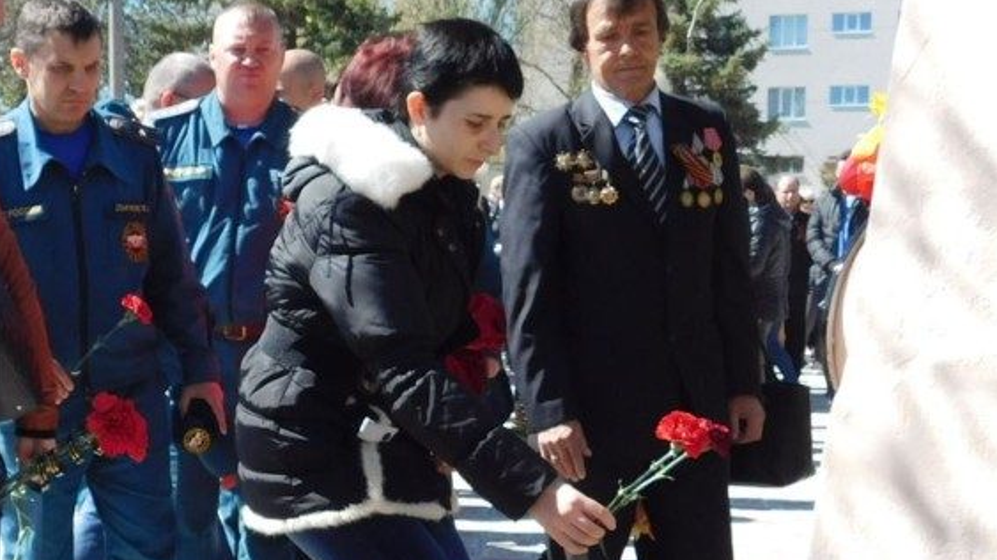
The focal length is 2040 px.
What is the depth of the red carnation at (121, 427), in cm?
383.4
